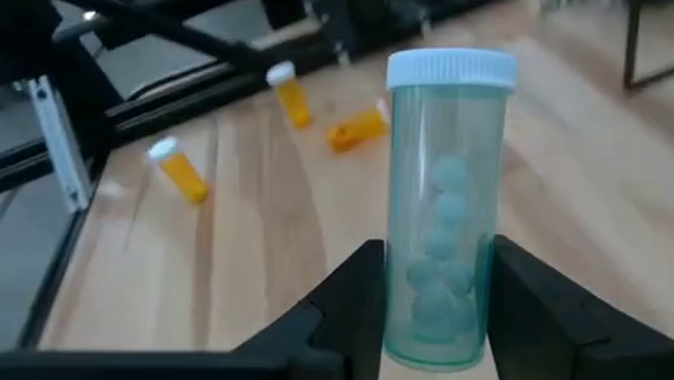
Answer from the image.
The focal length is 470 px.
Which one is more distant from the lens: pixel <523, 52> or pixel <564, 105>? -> pixel <523, 52>
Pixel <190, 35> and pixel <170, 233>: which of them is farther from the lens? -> pixel <190, 35>
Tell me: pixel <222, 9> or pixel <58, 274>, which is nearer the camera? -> pixel <58, 274>
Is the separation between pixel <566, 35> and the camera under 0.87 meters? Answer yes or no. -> yes
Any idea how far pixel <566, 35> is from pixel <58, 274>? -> 0.544 meters
